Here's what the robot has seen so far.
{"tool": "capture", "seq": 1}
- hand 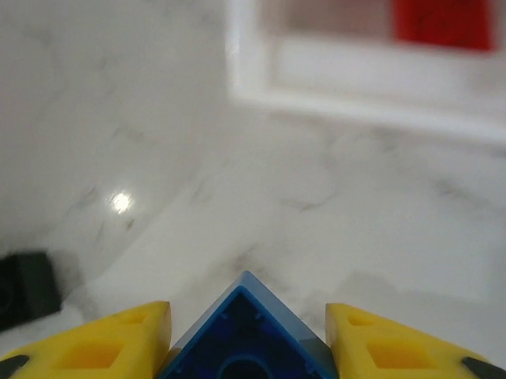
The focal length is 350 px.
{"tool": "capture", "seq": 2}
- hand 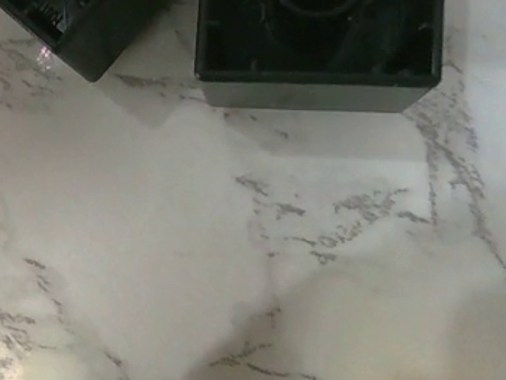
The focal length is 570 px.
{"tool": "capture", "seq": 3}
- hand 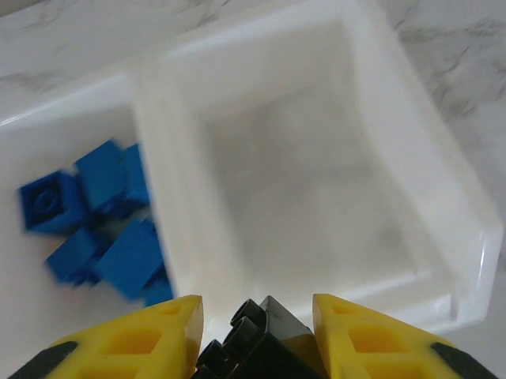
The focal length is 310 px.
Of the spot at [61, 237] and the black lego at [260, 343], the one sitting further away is the spot at [61, 237].
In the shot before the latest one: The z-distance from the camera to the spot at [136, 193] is 3.9 in.
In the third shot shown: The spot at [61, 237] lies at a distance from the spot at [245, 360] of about 7.4 in.
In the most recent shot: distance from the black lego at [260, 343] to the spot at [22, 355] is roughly 6.3 in
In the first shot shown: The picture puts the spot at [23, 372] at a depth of 2.3 in.
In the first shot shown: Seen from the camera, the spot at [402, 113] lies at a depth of 5.0 in.
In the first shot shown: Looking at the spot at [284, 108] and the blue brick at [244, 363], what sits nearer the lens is the blue brick at [244, 363].
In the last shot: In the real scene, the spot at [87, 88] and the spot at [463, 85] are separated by 9.4 in, point to point.
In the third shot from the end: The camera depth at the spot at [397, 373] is 2.4 in.
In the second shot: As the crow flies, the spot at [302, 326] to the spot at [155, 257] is 1.1 in.
